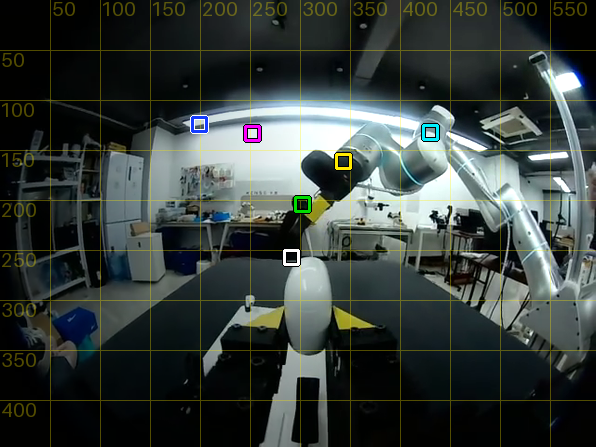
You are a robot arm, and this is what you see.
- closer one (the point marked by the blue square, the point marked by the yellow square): point marked by the yellow square
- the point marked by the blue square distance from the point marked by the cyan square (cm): 389
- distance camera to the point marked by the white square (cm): 226
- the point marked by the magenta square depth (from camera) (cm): 298
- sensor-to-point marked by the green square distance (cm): 211
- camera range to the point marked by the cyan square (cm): 37
